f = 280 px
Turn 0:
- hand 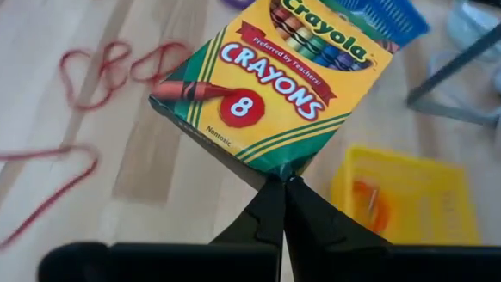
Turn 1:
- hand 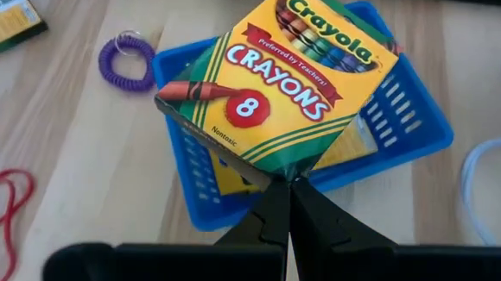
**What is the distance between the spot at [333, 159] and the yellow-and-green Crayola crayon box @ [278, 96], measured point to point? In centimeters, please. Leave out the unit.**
11.4

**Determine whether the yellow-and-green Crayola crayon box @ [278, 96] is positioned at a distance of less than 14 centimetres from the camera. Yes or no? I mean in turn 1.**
Yes

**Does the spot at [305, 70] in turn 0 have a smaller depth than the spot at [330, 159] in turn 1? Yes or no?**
Yes

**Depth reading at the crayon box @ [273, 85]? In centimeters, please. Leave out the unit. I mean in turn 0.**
11.0

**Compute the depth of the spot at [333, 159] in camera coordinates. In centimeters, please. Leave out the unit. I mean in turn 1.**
20.4

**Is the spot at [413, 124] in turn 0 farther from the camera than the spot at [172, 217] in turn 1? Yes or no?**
Yes

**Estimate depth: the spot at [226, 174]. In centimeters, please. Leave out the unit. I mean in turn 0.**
26.2

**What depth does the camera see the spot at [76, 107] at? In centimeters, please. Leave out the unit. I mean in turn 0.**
26.4

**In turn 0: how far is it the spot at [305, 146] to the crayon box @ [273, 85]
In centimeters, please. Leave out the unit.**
2.7

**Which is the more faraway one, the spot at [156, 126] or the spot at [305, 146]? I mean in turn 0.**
spot at [156, 126]

